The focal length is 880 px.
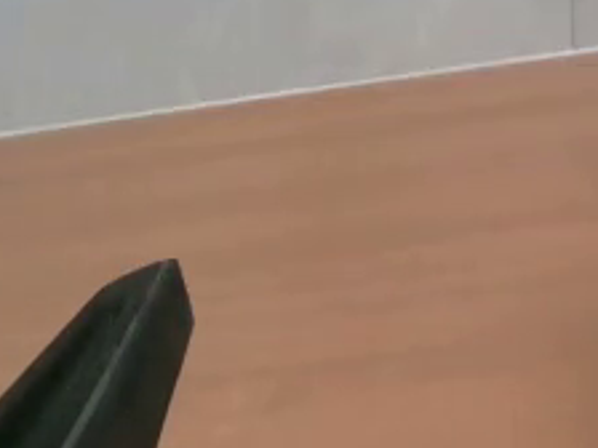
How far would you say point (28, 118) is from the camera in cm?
98.6

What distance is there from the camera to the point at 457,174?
0.708 m

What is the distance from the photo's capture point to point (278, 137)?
846 mm

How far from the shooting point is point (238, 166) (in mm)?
804

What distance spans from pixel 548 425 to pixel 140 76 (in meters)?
0.651

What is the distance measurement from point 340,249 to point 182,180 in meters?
0.214

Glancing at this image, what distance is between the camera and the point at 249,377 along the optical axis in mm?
522

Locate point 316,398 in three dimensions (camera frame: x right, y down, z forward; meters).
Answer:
(0.010, 0.099, 0.490)

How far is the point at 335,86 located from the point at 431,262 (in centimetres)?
39.9

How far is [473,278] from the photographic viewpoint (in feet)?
1.856

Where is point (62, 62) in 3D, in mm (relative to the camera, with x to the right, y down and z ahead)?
(-233, -159, 955)

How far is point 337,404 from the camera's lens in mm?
482

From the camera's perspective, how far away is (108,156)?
0.881 m

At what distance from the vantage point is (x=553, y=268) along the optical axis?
1.836 ft

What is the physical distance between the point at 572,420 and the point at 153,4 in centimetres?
64.6

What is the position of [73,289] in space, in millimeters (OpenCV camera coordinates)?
(-158, 49, 655)

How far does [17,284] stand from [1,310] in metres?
0.037

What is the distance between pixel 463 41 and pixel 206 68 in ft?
0.876
